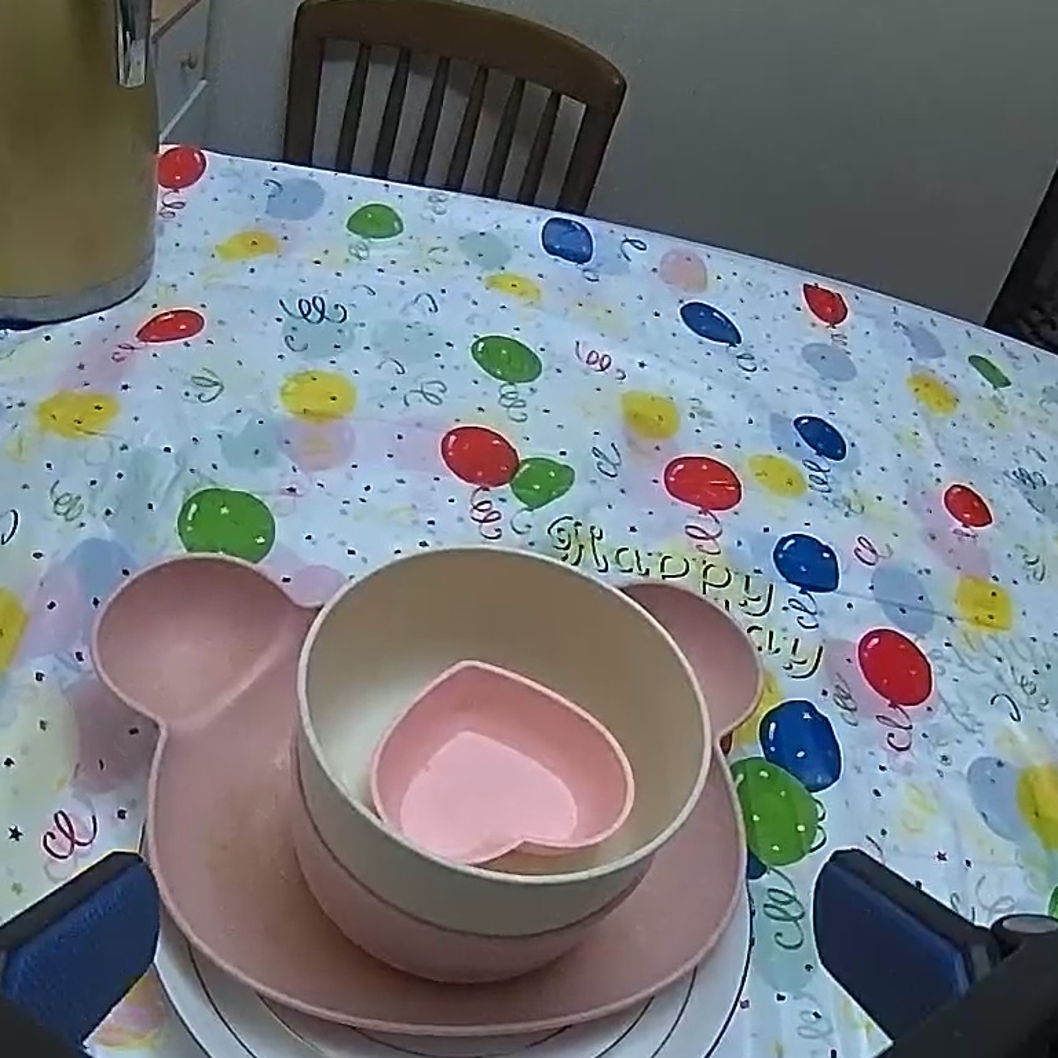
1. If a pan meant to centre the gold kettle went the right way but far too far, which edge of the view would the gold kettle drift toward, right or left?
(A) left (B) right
B
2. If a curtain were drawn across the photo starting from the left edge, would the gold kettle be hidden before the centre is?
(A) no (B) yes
B
